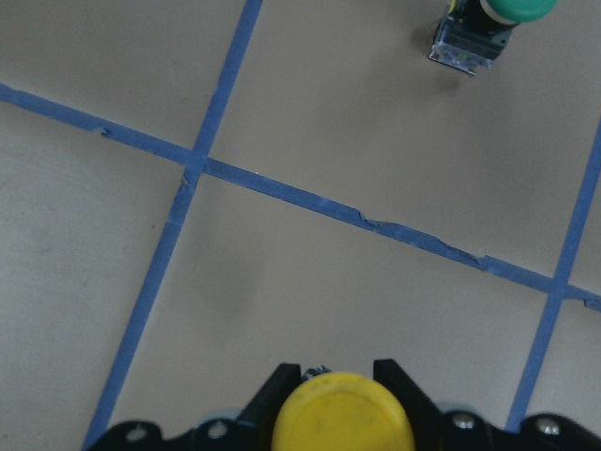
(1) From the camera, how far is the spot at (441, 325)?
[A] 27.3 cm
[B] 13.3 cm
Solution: A
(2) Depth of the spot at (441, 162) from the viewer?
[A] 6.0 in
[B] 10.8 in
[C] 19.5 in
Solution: B
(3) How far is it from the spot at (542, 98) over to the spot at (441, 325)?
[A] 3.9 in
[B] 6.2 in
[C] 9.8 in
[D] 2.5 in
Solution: B
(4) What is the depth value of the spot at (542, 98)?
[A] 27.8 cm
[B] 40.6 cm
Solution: A
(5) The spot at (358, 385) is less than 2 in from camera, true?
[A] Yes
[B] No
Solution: B
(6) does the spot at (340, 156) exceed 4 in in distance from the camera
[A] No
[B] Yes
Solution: B
